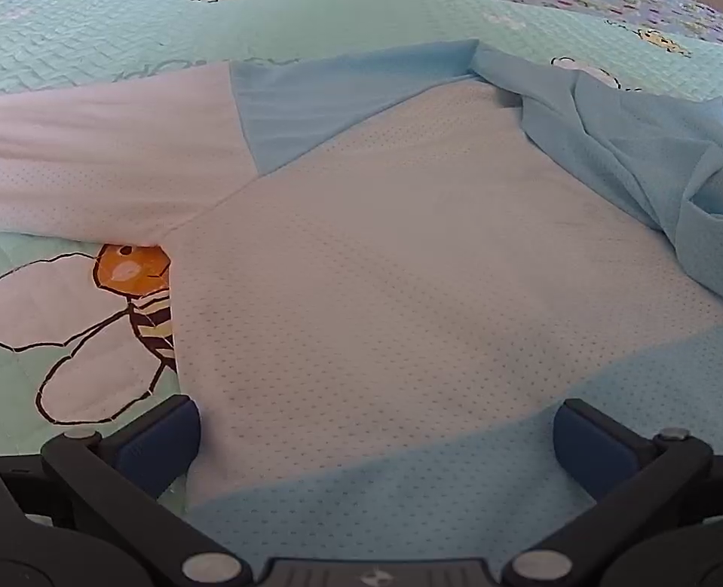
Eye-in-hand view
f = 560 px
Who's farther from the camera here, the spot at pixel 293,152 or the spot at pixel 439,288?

the spot at pixel 293,152

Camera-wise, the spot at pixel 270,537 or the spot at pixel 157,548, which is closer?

the spot at pixel 157,548

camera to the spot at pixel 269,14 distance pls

48.6 centimeters

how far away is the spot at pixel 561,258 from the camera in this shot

19.8 centimeters

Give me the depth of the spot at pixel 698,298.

18.4 centimeters

